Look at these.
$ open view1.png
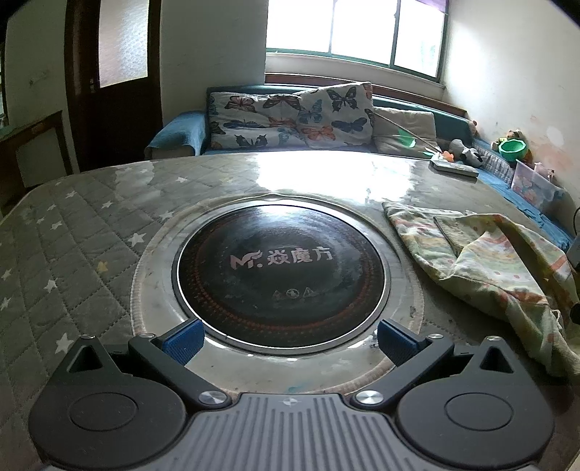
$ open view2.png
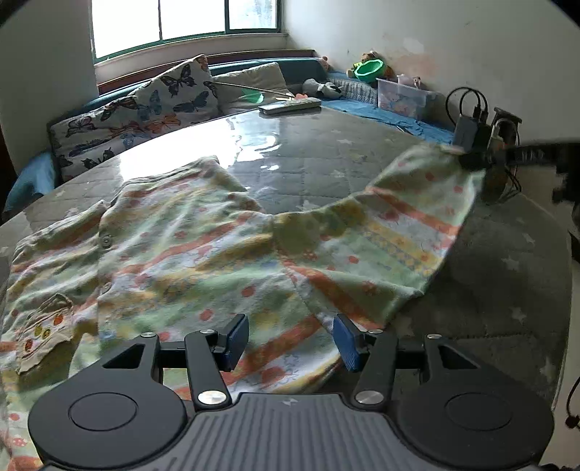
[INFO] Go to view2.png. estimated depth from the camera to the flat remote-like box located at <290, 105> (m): 0.54
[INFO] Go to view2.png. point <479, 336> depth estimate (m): 0.17
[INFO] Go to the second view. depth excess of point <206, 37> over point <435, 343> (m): 1.78
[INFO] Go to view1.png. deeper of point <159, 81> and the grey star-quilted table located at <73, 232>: point <159, 81>
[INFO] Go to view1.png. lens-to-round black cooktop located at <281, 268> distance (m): 0.28
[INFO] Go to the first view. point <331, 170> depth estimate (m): 0.50
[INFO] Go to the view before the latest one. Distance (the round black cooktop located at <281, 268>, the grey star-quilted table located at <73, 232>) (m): 0.33
